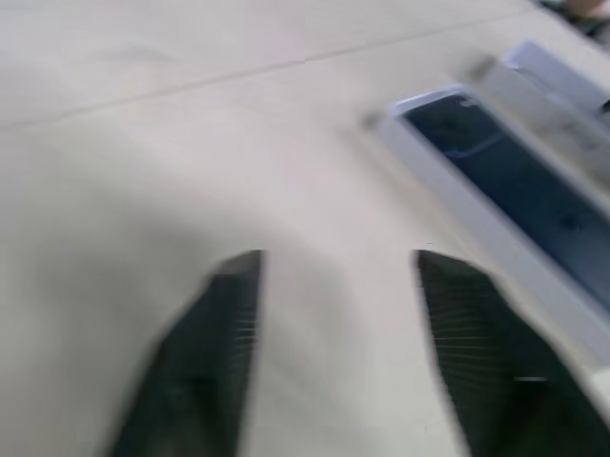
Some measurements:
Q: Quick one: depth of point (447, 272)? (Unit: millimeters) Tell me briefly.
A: Measured from the camera, point (447, 272) is 84 millimeters away.
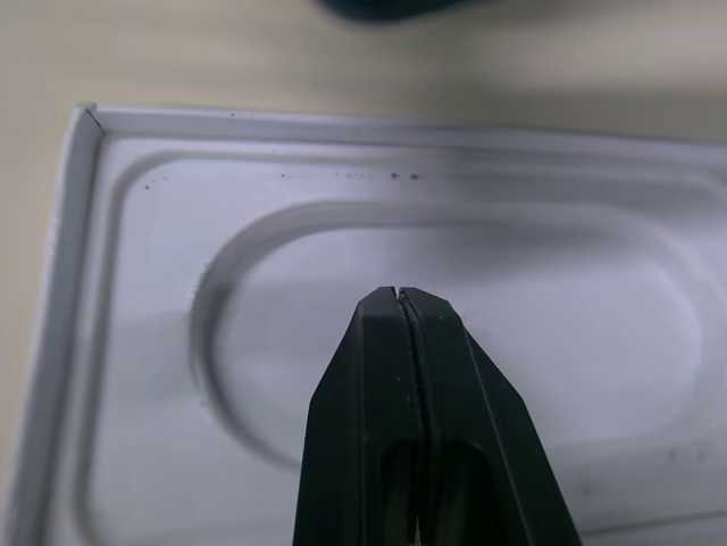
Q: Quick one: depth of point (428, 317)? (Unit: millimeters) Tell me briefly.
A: Measured from the camera, point (428, 317) is 78 millimeters away.
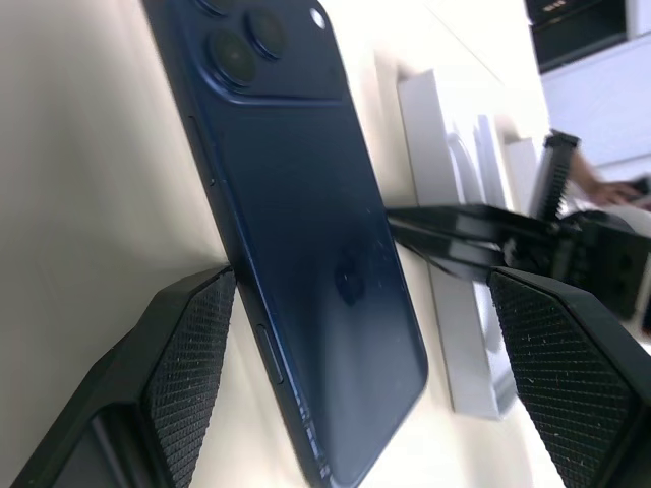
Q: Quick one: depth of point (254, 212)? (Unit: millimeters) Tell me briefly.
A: Measured from the camera, point (254, 212) is 101 millimeters away.
